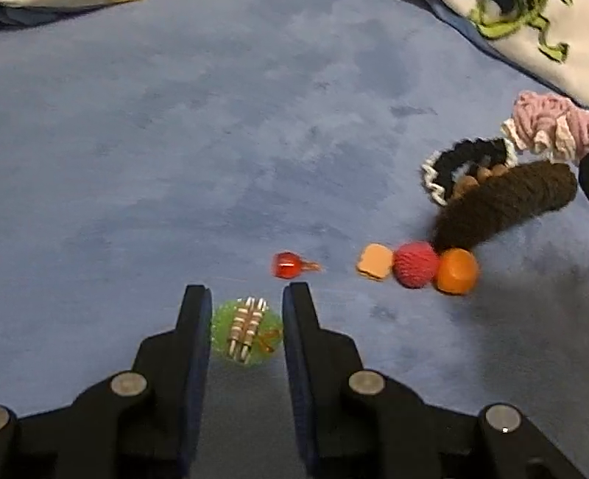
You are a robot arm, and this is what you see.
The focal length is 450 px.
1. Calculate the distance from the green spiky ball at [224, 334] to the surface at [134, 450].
5.8 centimetres
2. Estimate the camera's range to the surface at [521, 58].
37.4 centimetres
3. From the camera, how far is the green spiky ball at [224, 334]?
12.6 centimetres
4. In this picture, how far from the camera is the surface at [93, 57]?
36.0 centimetres
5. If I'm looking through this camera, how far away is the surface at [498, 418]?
7.3 centimetres
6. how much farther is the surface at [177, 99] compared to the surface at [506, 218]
8.2 centimetres
